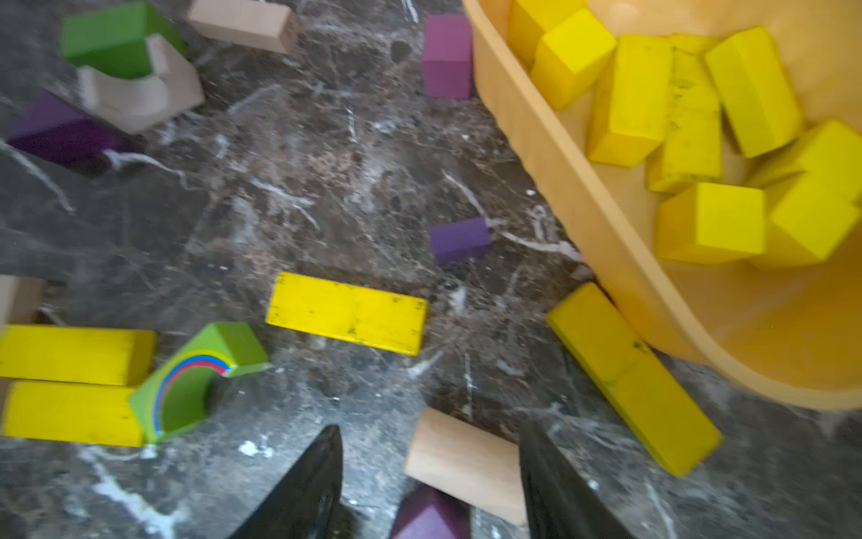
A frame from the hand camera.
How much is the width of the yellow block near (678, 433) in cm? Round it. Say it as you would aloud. three centimetres
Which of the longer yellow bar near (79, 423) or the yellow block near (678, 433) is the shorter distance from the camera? the yellow block
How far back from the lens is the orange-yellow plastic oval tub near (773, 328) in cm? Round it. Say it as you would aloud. fifteen centimetres
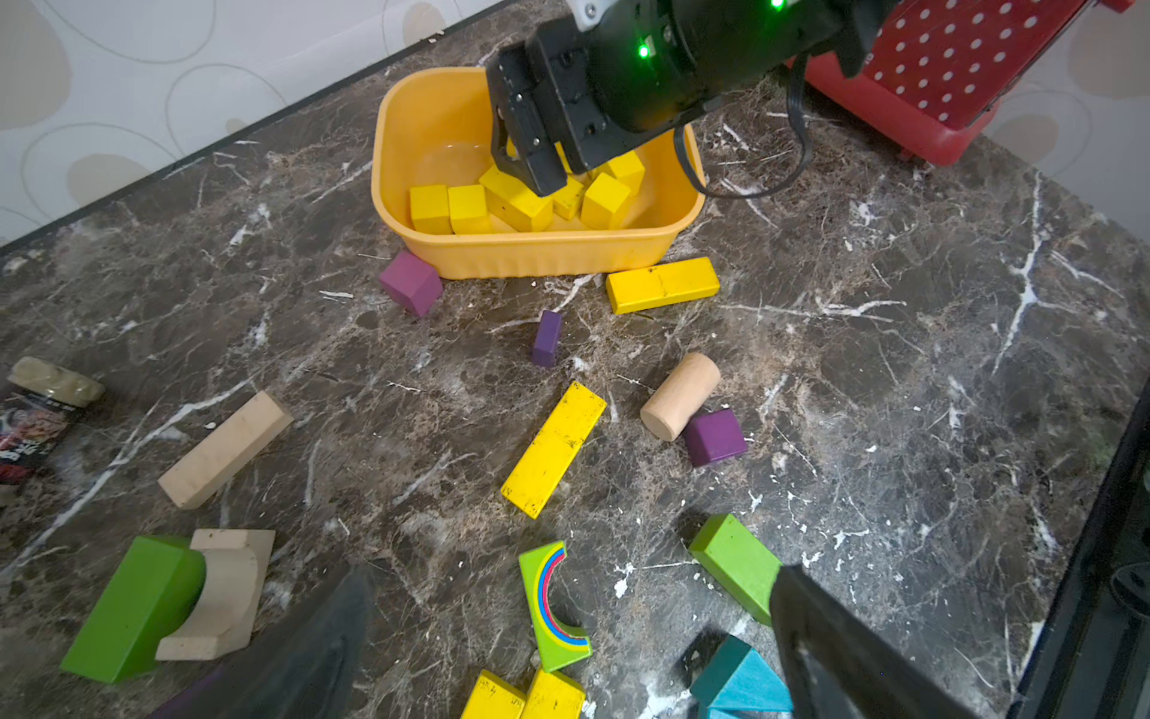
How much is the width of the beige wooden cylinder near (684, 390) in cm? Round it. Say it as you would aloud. three centimetres
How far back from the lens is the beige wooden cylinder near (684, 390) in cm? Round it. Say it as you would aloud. twenty-eight centimetres
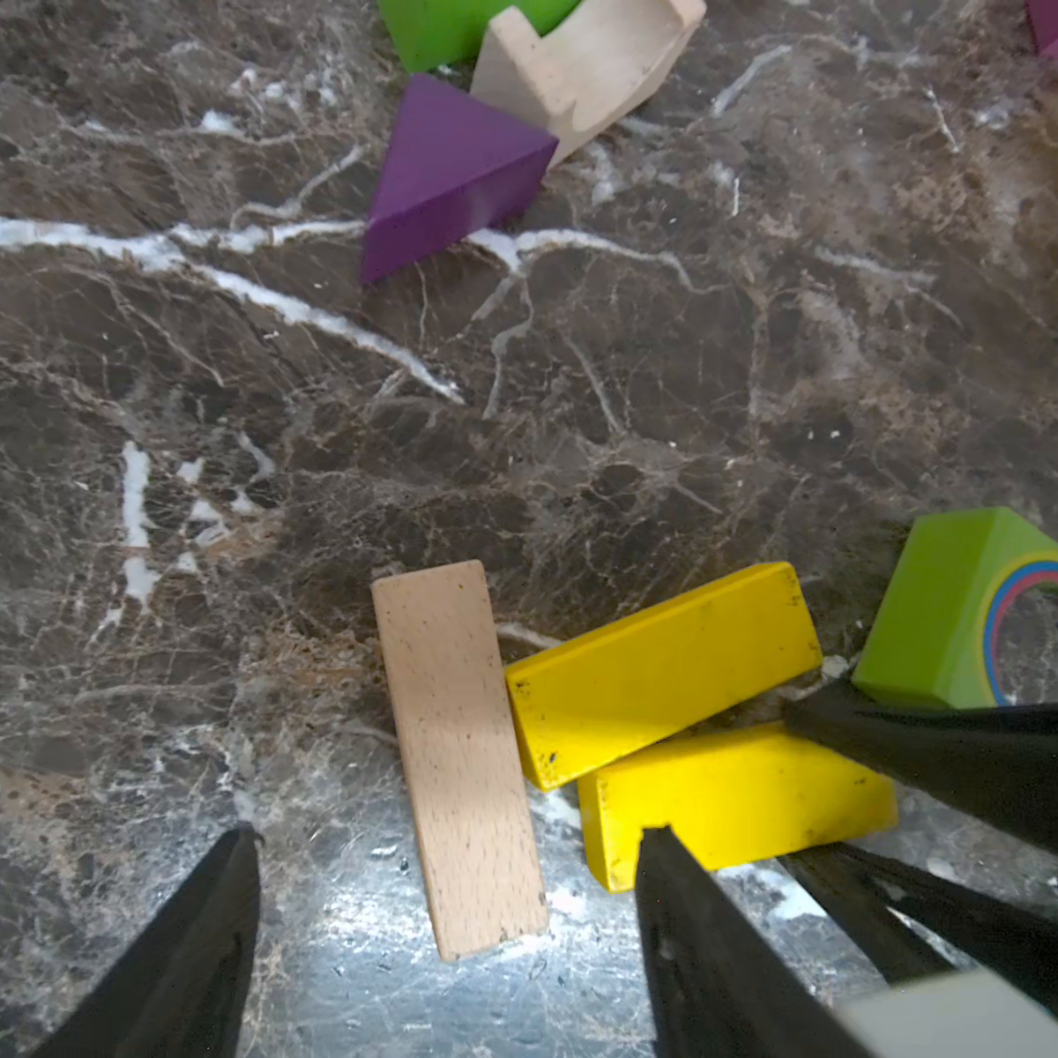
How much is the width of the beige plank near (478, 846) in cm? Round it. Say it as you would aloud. three centimetres
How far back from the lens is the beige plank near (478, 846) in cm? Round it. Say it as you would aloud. fifteen centimetres
